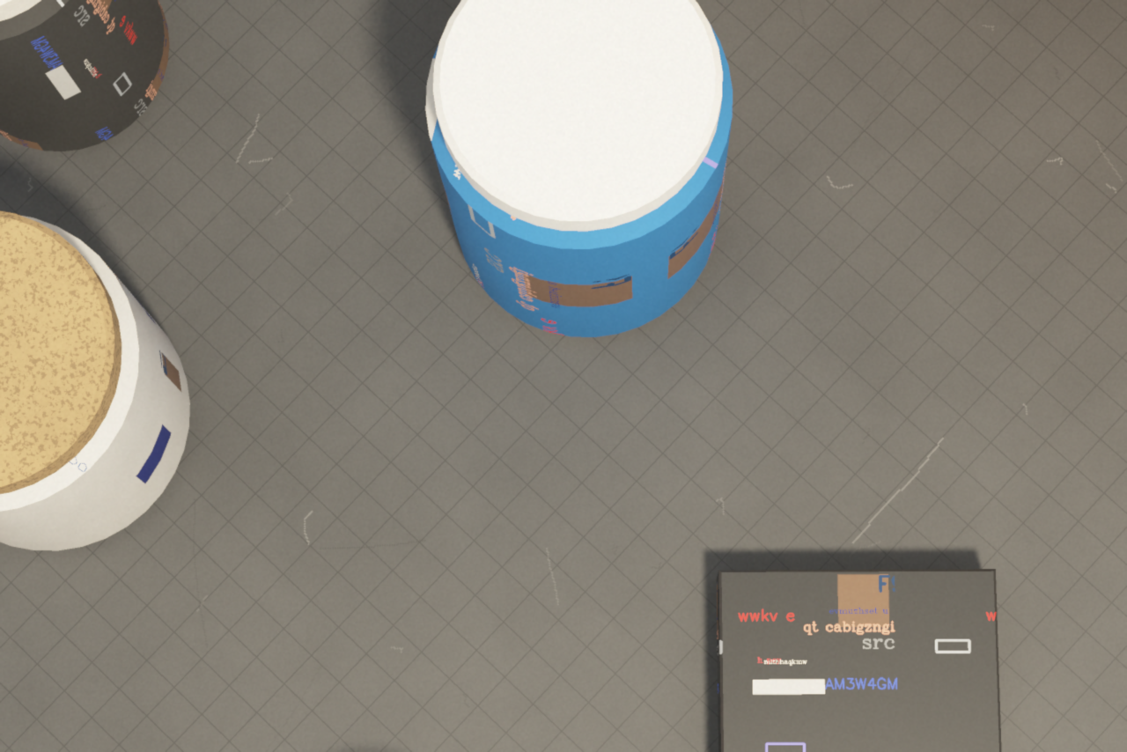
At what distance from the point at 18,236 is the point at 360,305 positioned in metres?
0.143

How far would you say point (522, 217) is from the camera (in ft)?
2.344

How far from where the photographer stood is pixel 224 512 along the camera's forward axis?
2.754ft

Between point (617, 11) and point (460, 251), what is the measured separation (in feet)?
0.520

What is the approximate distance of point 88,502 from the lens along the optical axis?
0.777m

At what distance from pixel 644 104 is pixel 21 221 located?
0.183 m

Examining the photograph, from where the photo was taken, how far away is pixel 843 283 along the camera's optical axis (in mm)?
848

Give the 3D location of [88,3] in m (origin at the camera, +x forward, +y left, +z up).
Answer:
(0.762, 0.140, 0.110)

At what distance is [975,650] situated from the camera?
0.798 m

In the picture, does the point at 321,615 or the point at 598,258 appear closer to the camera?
the point at 598,258

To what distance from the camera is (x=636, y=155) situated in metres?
0.707

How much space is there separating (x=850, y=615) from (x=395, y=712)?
0.485 feet

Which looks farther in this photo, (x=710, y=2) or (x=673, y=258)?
(x=710, y=2)

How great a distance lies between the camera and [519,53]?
714 millimetres

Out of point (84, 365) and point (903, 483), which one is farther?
point (903, 483)

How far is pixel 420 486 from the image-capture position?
2.753 ft

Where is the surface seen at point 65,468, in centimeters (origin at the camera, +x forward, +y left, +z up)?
(74.4, 14.3, -2.7)
